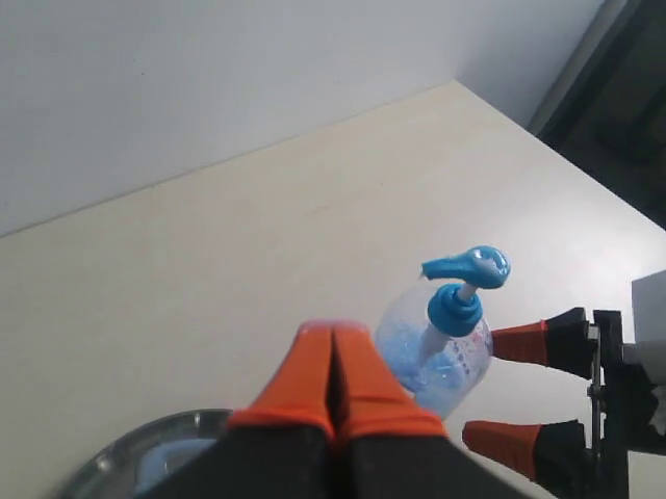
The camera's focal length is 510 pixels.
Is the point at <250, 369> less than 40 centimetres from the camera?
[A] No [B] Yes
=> [A] No
